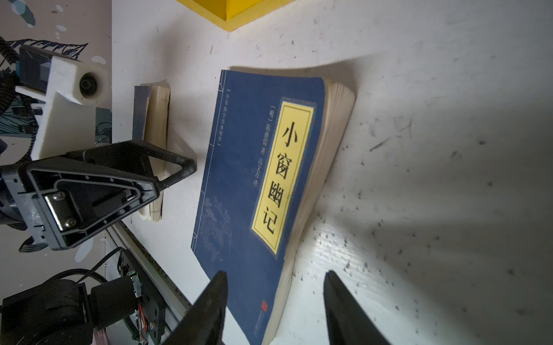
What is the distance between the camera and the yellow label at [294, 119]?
approximately 0.118 m

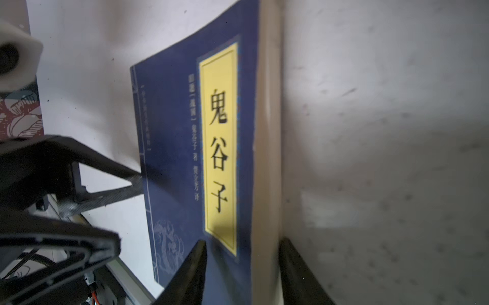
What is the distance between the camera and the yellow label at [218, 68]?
approximately 0.084 m

